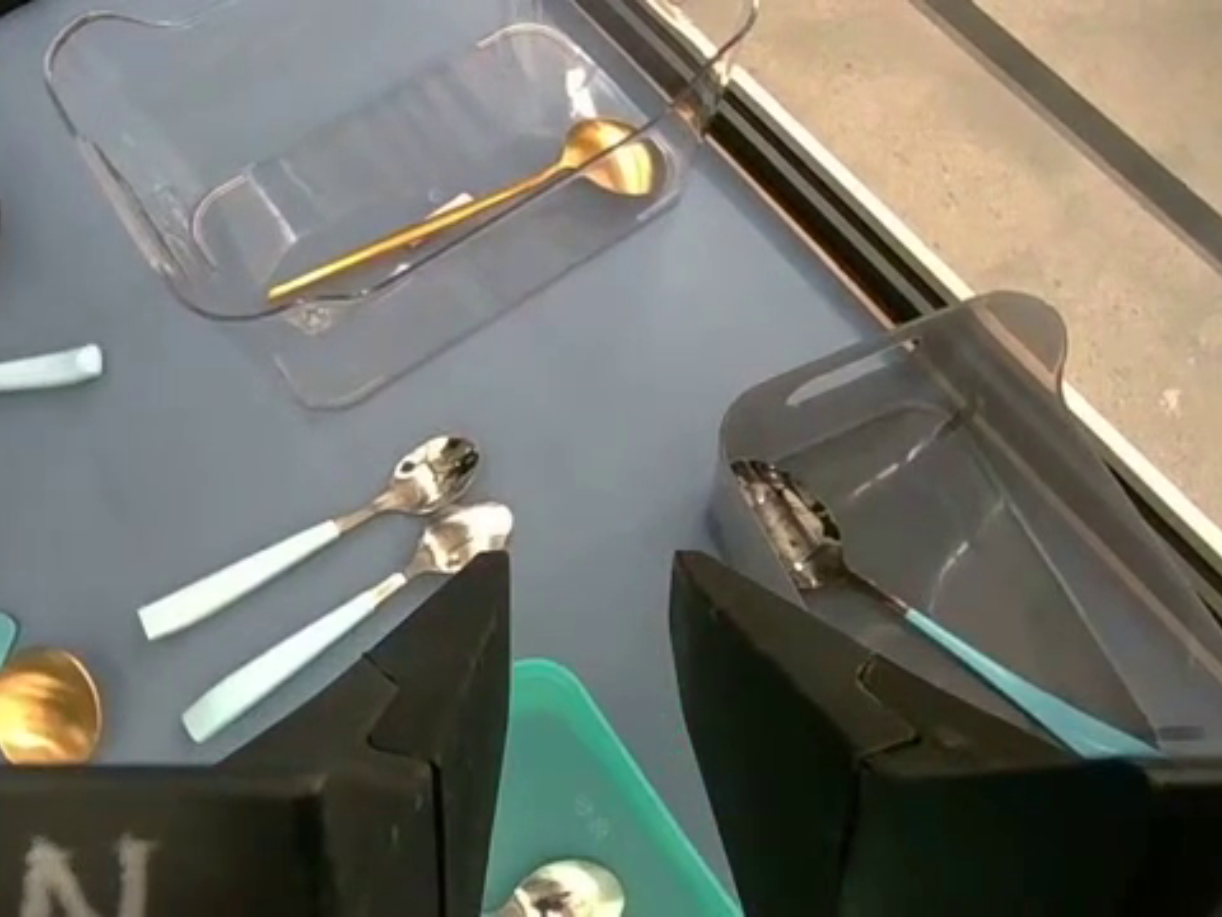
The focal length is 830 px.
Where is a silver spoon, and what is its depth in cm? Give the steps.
Location: (436, 472)
Opposite edges: (154, 638), (477, 449)
Size in pixels = sqrt((477 - 154)^2 + (638 - 449)^2) = 374 px
Actual size: about 15.4 cm
Depth = focal length * actual size / size in pixels = 830 * 15.4 / 374 = 34.2 cm
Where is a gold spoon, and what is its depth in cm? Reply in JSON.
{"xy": [44, 704], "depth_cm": 32.1}
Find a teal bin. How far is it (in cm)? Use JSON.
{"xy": [576, 811], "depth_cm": 32.0}
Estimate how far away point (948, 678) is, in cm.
33.0
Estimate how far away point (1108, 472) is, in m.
0.324
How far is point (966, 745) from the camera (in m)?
0.061
